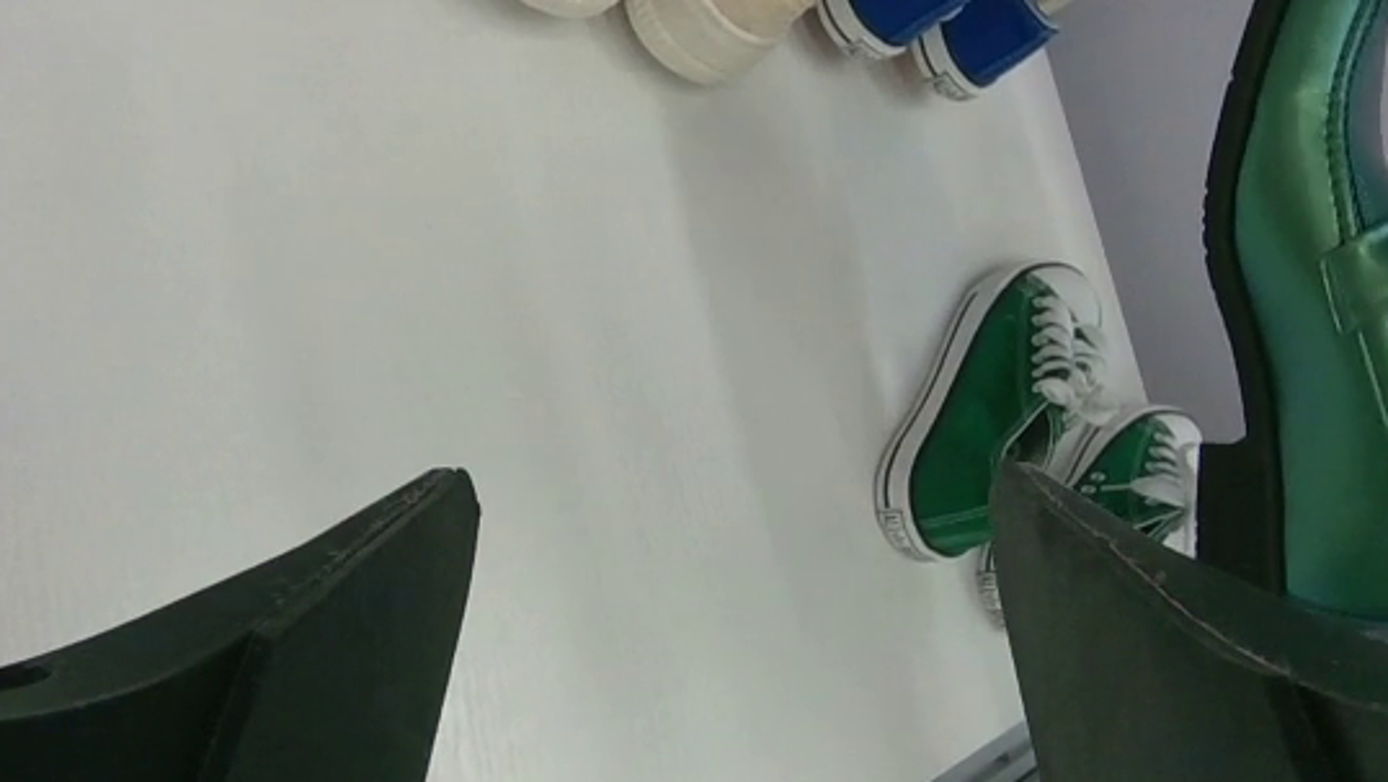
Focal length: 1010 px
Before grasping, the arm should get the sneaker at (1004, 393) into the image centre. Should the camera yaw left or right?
Right.

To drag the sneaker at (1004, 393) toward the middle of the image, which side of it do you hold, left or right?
Left.

